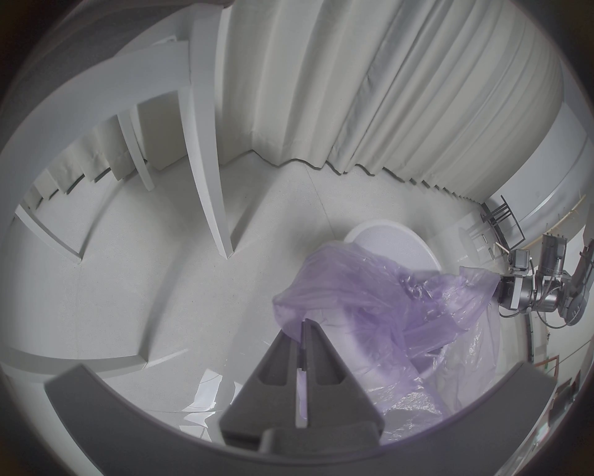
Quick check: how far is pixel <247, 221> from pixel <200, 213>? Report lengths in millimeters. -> around 140 millimeters
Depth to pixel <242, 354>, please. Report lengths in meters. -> around 0.282 meters
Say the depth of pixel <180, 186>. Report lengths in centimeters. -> around 44.0 centimeters
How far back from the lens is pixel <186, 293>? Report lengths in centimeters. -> around 31.1 centimeters
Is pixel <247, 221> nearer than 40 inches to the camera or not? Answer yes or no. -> yes
